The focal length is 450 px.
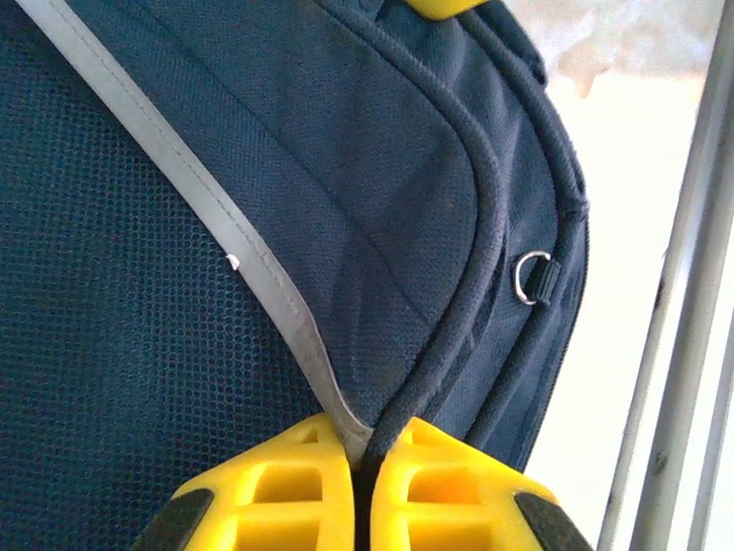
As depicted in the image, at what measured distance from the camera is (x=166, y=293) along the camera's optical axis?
0.10 metres

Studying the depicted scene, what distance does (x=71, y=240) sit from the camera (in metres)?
0.10

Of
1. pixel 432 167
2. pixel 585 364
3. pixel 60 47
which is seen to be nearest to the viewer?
pixel 432 167

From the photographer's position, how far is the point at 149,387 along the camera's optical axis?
9.5cm

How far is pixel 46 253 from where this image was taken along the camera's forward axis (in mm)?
103

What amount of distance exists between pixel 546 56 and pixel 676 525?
0.25 meters

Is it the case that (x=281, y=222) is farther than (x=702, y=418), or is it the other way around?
(x=702, y=418)

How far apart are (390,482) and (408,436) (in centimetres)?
1.5

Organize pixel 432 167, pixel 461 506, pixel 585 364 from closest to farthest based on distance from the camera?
pixel 461 506 → pixel 432 167 → pixel 585 364

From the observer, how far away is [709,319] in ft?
0.78

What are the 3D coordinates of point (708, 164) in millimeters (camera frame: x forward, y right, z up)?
(258, 202, 66)

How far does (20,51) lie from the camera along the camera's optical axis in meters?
0.12

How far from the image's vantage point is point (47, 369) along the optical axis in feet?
0.31

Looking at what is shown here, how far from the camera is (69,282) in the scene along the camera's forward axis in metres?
0.10

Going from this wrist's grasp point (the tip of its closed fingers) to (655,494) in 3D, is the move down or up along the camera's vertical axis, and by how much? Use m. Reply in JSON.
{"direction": "down", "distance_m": 0.070}

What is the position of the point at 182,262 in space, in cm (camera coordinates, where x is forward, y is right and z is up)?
(10.4, -4.1, 0.4)

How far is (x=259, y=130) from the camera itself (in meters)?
0.11

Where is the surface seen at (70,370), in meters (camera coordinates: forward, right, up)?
(0.096, -0.062, -0.019)

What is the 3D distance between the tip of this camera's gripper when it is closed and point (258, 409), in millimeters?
23

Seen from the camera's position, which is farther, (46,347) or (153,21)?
(153,21)

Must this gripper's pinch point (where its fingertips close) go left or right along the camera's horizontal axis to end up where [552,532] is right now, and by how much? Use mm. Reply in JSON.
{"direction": "right", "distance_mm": 23}

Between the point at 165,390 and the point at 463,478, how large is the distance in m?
0.06

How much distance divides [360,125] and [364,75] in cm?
1.2

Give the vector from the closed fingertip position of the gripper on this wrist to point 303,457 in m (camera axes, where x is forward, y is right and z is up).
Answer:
(-0.020, -0.010, 0.005)

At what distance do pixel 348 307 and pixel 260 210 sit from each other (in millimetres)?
34

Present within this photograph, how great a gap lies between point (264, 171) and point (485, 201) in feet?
0.18

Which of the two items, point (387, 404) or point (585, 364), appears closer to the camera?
point (387, 404)
